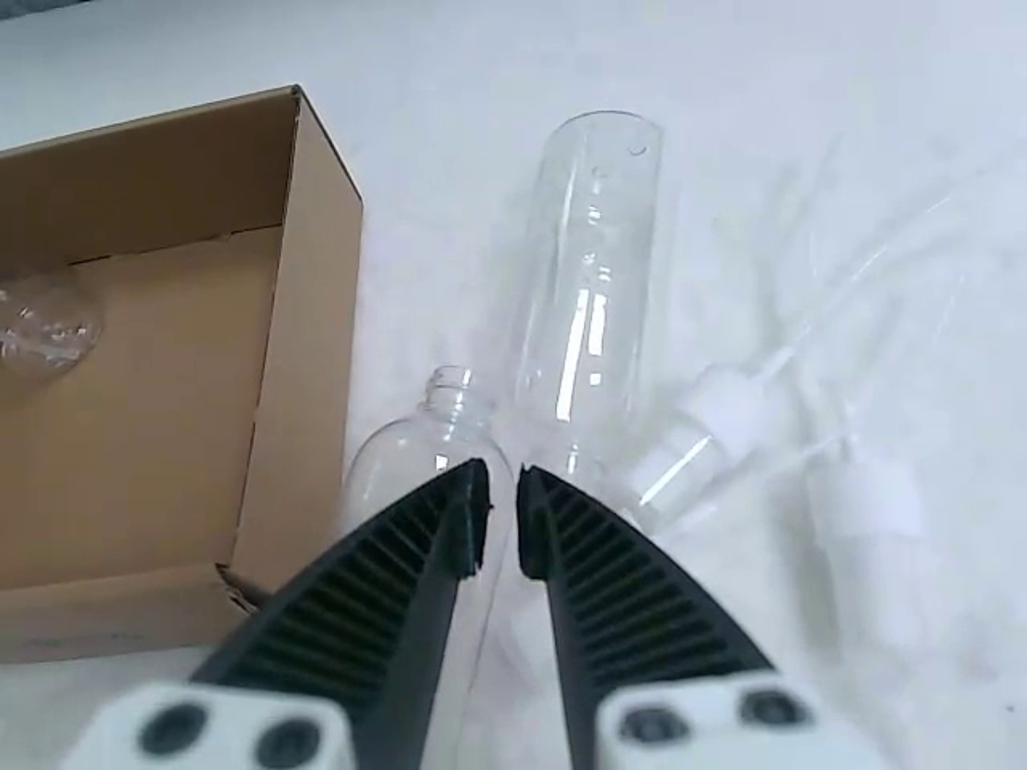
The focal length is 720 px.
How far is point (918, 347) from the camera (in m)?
0.210
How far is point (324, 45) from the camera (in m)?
0.347
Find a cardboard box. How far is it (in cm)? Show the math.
Pixel: (172, 472)
Edge pixels: (181, 111), (181, 644)
Apparent size = 644 - 111 = 533 px
Physical size ≈ 16.4 cm
Distance = focal length * physical size / apparent size = 720 * 16.4 / 533 = 22.2 cm
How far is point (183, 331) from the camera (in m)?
0.265
